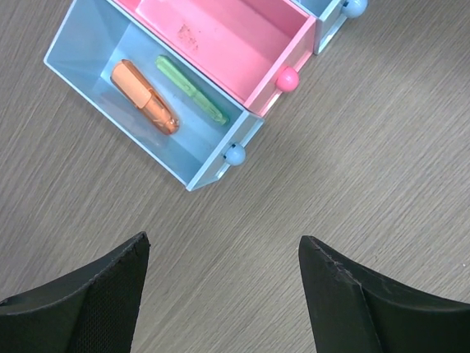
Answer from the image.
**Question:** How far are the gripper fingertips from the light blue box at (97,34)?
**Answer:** approx. 25 cm

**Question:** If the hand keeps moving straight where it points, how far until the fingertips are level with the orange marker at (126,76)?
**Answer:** approx. 21 cm

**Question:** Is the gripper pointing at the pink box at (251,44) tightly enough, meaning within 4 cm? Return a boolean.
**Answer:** true

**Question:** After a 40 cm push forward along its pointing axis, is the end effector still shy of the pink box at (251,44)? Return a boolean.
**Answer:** false

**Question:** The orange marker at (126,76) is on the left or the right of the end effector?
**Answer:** left

